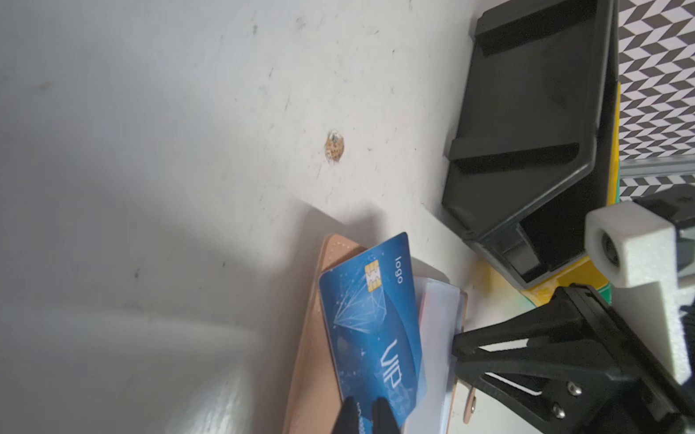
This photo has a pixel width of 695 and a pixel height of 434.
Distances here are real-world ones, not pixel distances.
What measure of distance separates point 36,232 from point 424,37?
18.9cm

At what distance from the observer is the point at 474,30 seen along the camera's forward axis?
0.229m

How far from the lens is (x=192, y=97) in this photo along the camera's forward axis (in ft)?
0.285

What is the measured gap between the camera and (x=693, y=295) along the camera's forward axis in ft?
0.480

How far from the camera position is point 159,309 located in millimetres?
81

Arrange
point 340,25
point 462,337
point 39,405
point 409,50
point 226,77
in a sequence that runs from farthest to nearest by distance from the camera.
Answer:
point 462,337, point 409,50, point 340,25, point 226,77, point 39,405

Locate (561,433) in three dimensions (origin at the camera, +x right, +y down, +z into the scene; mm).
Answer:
(134, 127, 177)

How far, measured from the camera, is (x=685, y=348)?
0.521ft

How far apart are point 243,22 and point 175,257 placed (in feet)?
0.236

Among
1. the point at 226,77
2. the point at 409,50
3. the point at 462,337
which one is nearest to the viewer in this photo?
the point at 226,77

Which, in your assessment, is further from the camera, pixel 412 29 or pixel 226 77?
pixel 412 29

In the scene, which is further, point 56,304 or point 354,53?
point 354,53

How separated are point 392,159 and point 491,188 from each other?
6.4cm

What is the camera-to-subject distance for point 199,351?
0.089m

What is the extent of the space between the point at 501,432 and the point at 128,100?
16.29 inches

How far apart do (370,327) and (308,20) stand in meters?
0.117

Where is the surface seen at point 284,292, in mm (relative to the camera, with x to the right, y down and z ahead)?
(-24, 27, 110)

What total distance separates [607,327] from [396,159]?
15.9 centimetres

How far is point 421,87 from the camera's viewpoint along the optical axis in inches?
6.99

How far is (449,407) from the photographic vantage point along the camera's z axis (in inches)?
7.91

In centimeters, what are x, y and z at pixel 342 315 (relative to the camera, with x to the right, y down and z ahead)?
(-0.2, 3.7, 11.7)

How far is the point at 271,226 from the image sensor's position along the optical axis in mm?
106

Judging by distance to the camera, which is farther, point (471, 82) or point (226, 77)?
point (471, 82)
